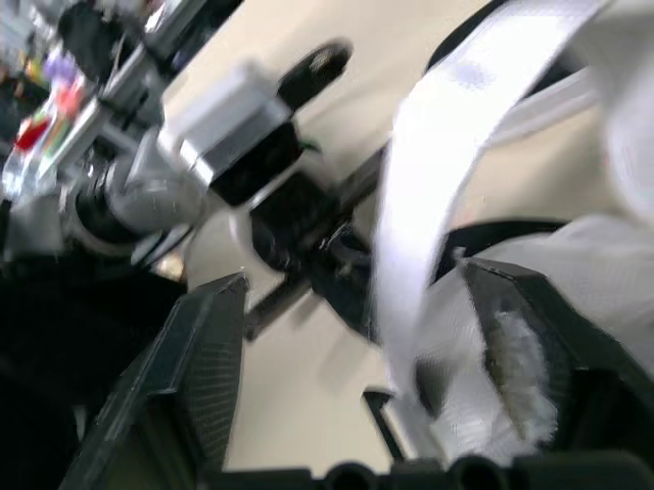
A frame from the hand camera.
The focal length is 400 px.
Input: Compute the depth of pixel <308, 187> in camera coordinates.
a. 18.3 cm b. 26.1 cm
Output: a
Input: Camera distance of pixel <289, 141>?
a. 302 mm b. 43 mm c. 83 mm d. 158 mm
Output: d
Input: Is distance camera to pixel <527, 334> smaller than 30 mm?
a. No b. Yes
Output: a
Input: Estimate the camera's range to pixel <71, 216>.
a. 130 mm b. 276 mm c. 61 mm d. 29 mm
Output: b
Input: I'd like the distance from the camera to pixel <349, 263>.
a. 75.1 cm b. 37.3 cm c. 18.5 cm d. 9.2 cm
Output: c
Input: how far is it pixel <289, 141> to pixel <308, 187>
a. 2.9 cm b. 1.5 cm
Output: a
